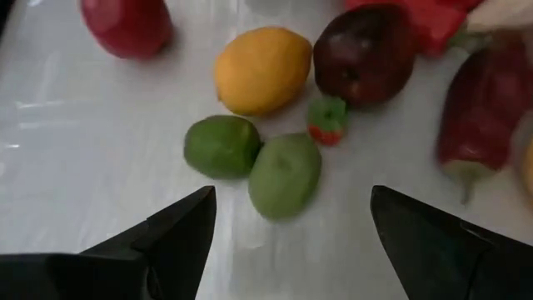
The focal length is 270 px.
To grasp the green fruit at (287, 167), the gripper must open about 4 cm.
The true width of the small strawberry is 3 cm.
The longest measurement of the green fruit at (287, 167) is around 6 cm.
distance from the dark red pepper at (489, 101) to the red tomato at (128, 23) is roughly 26 cm
